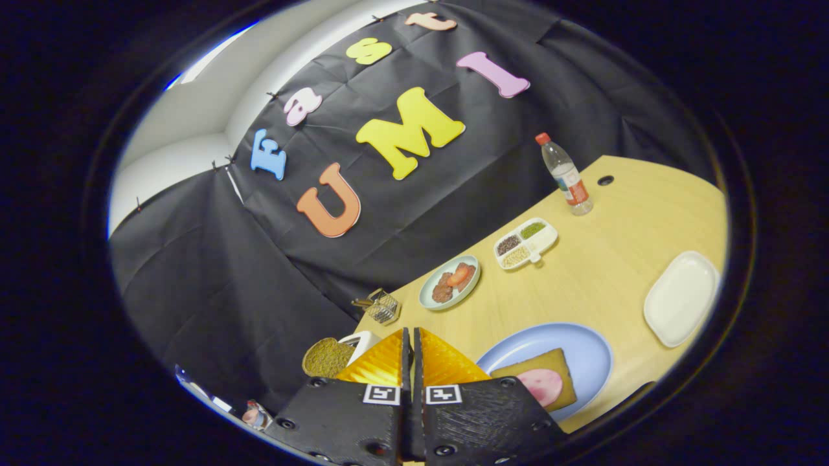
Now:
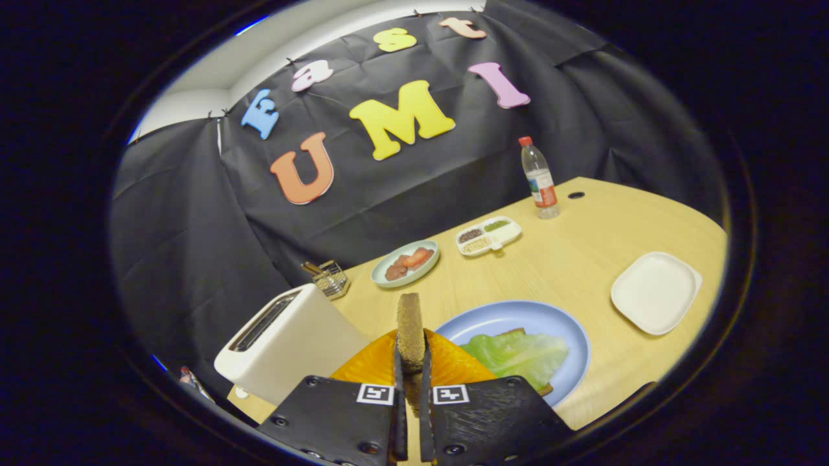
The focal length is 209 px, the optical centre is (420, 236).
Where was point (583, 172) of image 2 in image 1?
[606, 149]
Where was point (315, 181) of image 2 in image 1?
[344, 212]
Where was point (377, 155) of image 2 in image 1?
[397, 175]
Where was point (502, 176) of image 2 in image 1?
[528, 171]
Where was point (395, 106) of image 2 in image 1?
[399, 121]
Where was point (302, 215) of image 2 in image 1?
[341, 247]
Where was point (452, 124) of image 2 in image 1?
[462, 127]
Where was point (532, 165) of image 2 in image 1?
[554, 162]
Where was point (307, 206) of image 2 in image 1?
[343, 237]
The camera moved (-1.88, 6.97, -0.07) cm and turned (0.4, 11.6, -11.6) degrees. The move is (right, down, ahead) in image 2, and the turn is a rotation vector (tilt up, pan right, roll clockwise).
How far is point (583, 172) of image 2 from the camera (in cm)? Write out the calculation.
Same point in image 1: (606, 149)
Lens distortion: too large to triangulate
Estimated depth ~ 70.1 cm
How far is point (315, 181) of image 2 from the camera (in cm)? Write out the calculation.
Same point in image 1: (344, 212)
Lens distortion: too large to triangulate
Estimated depth ~ 79.4 cm
